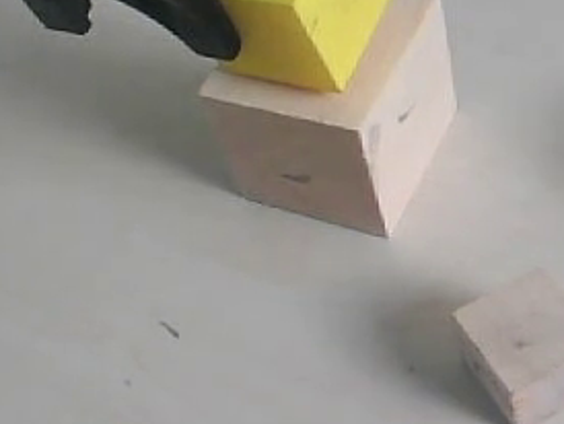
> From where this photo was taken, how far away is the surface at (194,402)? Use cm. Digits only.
45.6
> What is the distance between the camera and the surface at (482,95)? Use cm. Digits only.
51.5
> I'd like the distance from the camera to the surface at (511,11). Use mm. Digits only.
543
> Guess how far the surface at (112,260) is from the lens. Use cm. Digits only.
51.7
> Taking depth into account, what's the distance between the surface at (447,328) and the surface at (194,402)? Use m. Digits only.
0.117
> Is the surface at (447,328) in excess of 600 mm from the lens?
no
